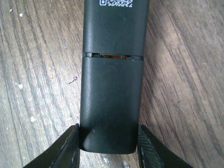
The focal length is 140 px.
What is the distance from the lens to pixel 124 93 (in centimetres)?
8.3

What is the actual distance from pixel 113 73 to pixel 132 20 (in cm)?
3.2

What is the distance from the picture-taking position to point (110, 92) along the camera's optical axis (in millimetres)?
83

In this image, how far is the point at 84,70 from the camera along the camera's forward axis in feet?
0.28

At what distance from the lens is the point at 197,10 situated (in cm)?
9.5

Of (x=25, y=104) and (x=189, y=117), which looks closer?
(x=189, y=117)

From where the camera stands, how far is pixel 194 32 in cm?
9.5

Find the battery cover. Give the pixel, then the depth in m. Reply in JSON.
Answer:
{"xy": [110, 101], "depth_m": 0.083}

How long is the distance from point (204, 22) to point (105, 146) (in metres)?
0.11

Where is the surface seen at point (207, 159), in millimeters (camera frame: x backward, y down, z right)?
(-89, 50, 63)

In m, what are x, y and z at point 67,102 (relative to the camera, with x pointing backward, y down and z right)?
(-0.115, 0.015, -0.037)

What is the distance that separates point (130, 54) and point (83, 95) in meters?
0.04

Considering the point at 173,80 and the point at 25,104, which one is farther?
the point at 25,104

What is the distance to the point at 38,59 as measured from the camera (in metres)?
0.12

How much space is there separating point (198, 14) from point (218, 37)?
21 mm

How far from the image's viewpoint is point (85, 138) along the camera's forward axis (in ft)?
0.28

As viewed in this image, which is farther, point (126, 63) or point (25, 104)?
point (25, 104)

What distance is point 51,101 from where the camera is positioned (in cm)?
11.8
